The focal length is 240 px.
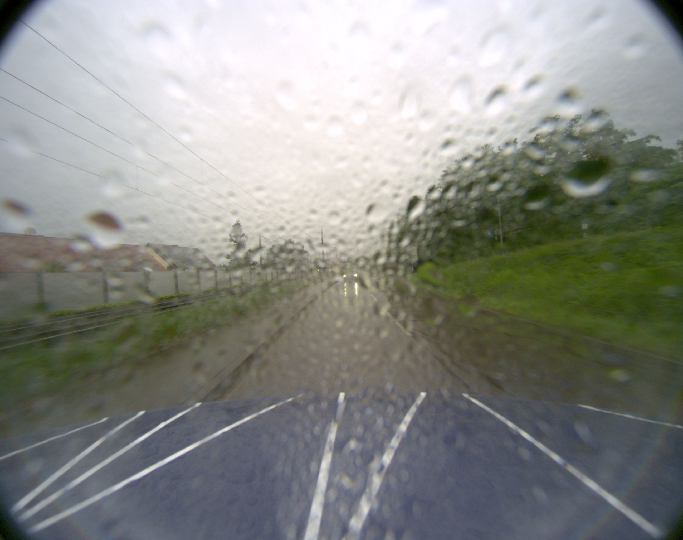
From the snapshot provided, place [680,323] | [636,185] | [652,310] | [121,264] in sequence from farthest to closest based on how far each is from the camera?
[121,264] → [636,185] → [652,310] → [680,323]

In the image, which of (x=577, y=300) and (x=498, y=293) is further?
(x=498, y=293)

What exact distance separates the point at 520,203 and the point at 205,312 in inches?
822

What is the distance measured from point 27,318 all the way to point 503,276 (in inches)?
743

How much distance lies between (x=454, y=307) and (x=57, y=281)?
16821 mm

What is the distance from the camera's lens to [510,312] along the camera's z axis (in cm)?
696

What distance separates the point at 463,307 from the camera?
8988mm

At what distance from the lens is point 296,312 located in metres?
8.73

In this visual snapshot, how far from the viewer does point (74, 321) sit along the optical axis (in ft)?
32.7

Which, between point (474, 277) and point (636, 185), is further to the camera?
point (636, 185)

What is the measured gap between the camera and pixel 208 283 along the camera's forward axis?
21040 mm

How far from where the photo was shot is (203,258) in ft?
152

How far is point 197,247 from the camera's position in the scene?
157ft

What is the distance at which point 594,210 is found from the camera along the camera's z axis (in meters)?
18.3

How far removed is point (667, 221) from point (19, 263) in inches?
1687

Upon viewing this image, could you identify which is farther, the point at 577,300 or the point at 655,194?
the point at 655,194

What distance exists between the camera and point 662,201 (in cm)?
1112

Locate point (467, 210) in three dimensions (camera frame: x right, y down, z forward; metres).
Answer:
(12.12, -6.06, 23.35)

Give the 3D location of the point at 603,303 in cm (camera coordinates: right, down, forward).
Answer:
(572, 66, 527)

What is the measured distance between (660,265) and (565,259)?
321 cm

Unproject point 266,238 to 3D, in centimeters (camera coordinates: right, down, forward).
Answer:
(-1195, -531, 3732)

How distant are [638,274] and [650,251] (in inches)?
29.2

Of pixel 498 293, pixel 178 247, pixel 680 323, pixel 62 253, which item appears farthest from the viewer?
pixel 178 247
